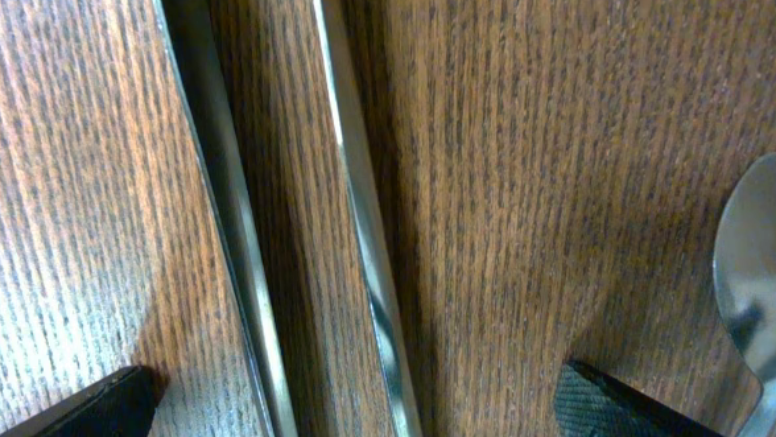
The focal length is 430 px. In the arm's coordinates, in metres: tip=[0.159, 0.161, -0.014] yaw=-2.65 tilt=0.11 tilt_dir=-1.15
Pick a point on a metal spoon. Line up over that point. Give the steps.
Metal spoon: at (746, 238)
Spot straight below the gripper: (352, 381)
Gap right in the picture ≈ 0.077 m
Gap up in the picture ≈ 0.036 m
Picture right, in the arm's axes = (cos(yaw), sin(yaw)) = (cos(-2.65), sin(-2.65)) = (-0.882, -0.472)
Picture up, in the arm's axes = (-sin(yaw), cos(yaw)) = (0.472, -0.882)
Move = gap right × picture right + gap up × picture up = 0.077 × (-0.882, -0.472) + 0.036 × (0.472, -0.882) = (-0.051, -0.068) m
Goal = tip + move = (0.159, 0.161) + (-0.051, -0.068) = (0.108, 0.093) m
Distance to move = √((-0.051)² + (-0.068)²) = 0.085 m
Lined up already (within 0.02 m)? 0.085 ≥ 0.02, so no
